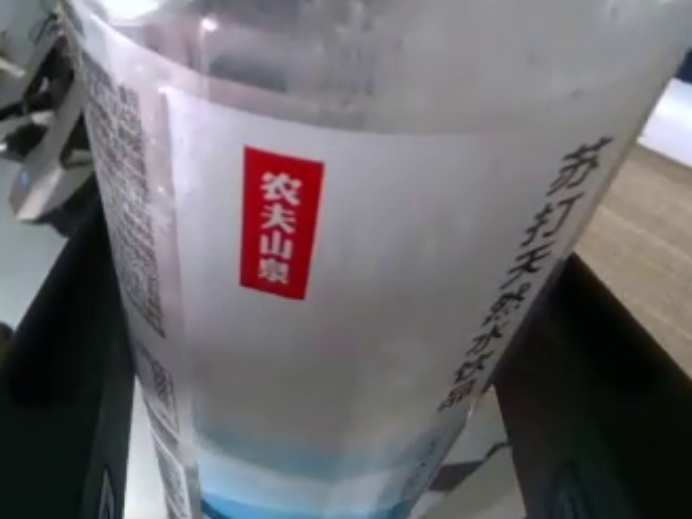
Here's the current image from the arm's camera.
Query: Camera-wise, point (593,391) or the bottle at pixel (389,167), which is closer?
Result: bottle at pixel (389,167)
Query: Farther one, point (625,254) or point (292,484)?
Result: point (625,254)
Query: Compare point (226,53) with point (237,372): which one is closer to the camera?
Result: point (226,53)
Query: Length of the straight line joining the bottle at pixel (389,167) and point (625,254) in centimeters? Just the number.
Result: 28.0
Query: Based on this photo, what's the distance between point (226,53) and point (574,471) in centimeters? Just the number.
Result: 6.2
